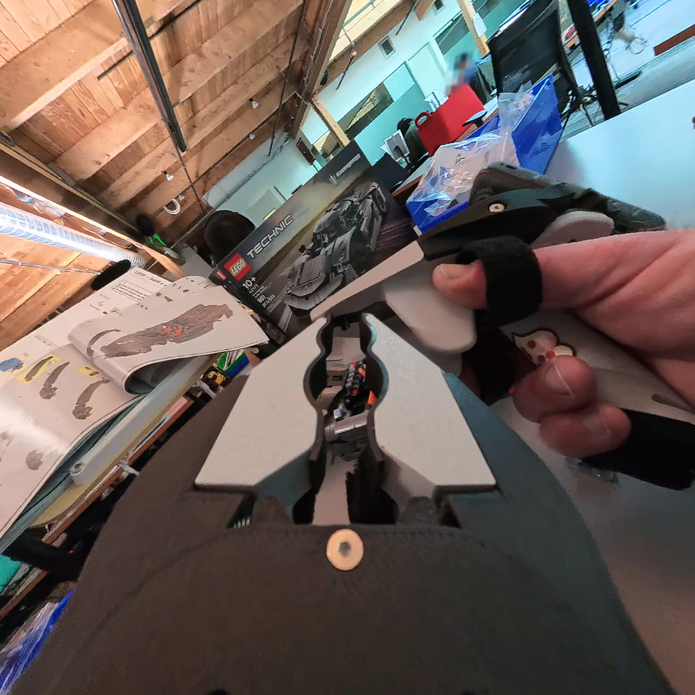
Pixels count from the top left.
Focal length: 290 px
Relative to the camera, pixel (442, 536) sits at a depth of 5.1cm.
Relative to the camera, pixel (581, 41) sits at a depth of 104.8cm.
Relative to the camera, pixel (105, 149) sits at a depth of 355.8cm.
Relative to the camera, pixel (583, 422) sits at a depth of 11.2cm.
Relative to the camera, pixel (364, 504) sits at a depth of 25.7cm.
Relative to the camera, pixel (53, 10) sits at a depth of 229.6cm.
